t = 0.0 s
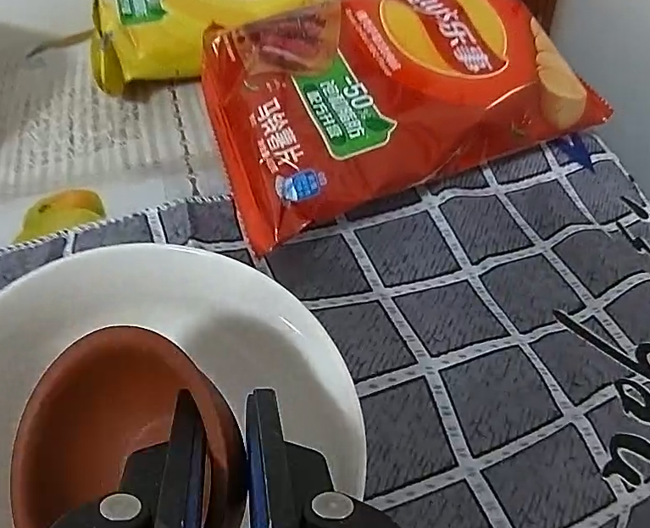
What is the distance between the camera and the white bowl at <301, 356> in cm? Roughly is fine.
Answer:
About 14 centimetres.
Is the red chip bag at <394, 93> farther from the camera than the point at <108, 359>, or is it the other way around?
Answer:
The red chip bag at <394, 93>.
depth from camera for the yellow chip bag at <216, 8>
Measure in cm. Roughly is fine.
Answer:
About 28 centimetres.
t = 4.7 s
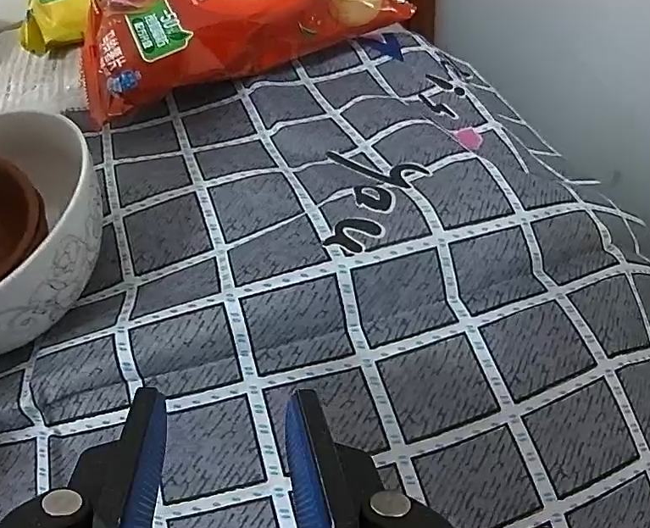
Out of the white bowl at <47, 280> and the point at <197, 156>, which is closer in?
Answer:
The white bowl at <47, 280>.
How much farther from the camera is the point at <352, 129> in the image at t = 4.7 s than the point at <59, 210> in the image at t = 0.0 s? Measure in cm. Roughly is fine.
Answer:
5 centimetres.
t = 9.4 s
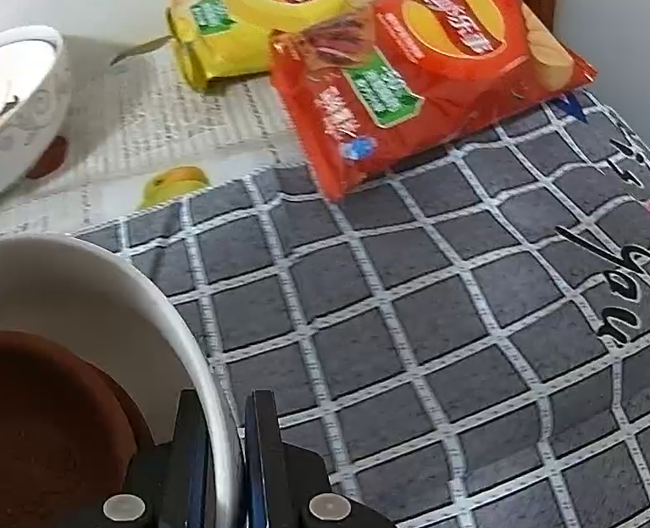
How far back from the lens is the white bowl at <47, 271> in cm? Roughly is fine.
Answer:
About 12 centimetres.
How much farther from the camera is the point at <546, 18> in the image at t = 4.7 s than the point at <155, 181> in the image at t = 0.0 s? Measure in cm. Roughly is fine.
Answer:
13 centimetres.
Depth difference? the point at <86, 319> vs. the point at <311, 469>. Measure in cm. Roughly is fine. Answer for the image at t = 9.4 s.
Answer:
About 3 centimetres.
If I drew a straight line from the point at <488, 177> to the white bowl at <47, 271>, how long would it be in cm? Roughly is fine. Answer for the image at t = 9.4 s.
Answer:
About 25 centimetres.
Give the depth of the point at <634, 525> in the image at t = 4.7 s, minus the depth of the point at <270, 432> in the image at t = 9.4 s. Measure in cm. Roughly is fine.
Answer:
5 centimetres.
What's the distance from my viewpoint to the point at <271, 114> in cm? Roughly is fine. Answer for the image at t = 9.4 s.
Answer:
About 35 centimetres.
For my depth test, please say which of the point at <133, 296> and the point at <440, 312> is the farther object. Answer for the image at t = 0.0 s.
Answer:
The point at <440, 312>.
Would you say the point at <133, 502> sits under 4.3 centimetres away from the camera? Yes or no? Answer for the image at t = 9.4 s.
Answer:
No.
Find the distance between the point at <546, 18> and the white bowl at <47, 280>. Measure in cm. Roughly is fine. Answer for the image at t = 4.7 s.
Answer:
About 40 centimetres.
